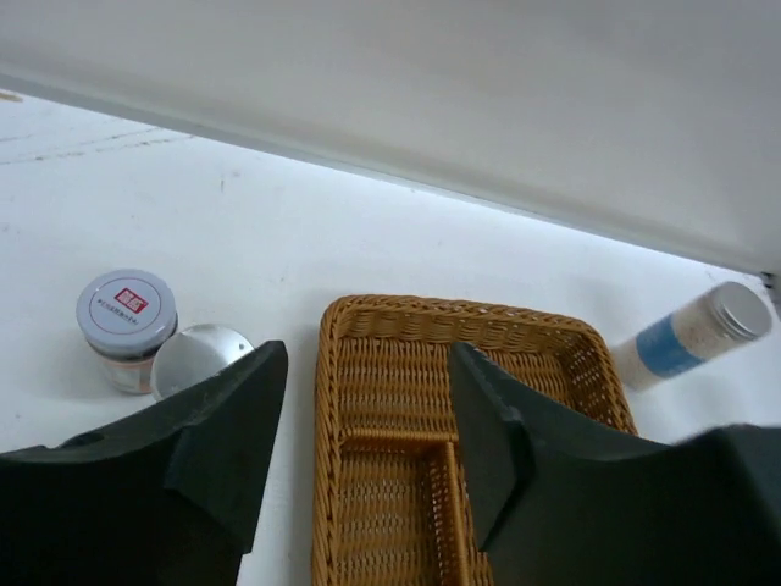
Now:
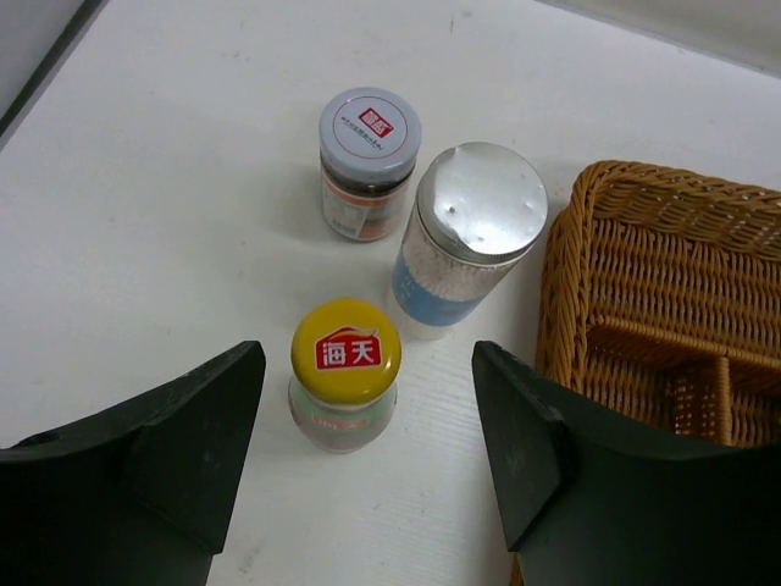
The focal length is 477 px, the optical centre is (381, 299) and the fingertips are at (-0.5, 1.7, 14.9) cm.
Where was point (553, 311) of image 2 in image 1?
[315, 429]
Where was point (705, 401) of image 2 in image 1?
[444, 479]
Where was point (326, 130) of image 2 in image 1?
[83, 314]
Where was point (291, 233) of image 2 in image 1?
[73, 397]
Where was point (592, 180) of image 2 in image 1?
[334, 314]
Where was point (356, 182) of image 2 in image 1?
[118, 354]
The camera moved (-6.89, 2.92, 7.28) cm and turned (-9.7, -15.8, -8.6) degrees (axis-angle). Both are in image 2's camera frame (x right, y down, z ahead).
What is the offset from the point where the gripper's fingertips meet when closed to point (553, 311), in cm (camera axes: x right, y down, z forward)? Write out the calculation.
Same point in image 1: (315, 429)
Lens distortion: small
With the camera's turn undone = (315, 429) rotated by (9.7, 15.8, 8.6) degrees = (435, 344)
Shift in x = 435 - 553 = -118 px
Pixels from centre = 435 - 381 = 54 px
Depth = (focal length · move right - pixels from centre · move ahead) / shift = (477 · (-6.89) - 54 · 7.28) / (-118) = (-3286.53 - 393.12) / (-118) = -3679.65 / (-118) = 31.2 cm
Right of the camera = (x - centre x) · depth / focal length = (553 - 381) · 31.2 / 477 = 11.3 cm
Down from the camera = (y - centre y) · depth / focal length = (311 - 299) · 31.2 / 477 = 0.8 cm
From the fingertips = (right, down, depth) - fingertips = (11.3, 0.8, 31.2) - (-0.5, 1.7, 14.9) = (11.8, -0.9, 16.3) cm
Is that point where the fingertips would close? no
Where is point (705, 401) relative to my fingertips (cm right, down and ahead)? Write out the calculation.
Same point in image 1: (444, 479)
Lens distortion: small
With the camera's turn undone = (444, 479) rotated by (9.7, 15.8, 8.6) degrees = (556, 418)
Shift in x = 556 - 705 = -149 px
Pixels from centre = 556 - 381 = 175 px
Depth = (focal length · move right - pixels from centre · move ahead) / shift = (477 · (-6.89) - 175 · 7.28) / (-149) = (-3286.53 - 1274) / (-149) = -4560.53 / (-149) = 30.6 cm
Right of the camera ≈ 21.1 cm
Down from the camera ≈ 6.6 cm
From the fingertips = (right, down, depth) - fingertips = (21.1, 6.6, 30.6) - (-0.5, 1.7, 14.9) = (21.6, 4.9, 15.7) cm
Is that point where the fingertips would close? no
